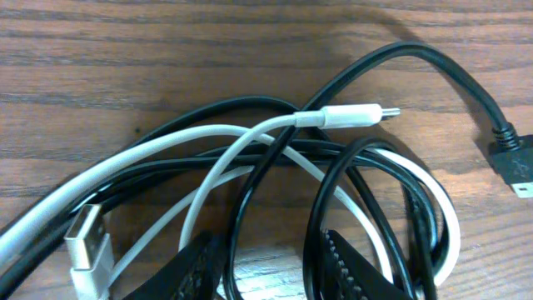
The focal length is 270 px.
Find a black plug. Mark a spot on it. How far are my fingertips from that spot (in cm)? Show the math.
Where the fingertips would meet: pixel (265, 246), depth ≈ 9.5 cm
Black plug: pixel (511, 149), depth ≈ 11.0 cm
Ahead = object depth − fingertip depth = 11.0 − 9.5 = 1.5 cm
Right of the fingertips ≈ 10.1 cm
Down from the fingertips ≈ -3.4 cm
Straight-line distance = √(ahead² + right² + down²) = √(1.5² + 10.1² + (-3.4)²) = 10.8 cm
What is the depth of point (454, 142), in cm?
11.4
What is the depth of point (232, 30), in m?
0.094
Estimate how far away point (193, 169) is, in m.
0.088
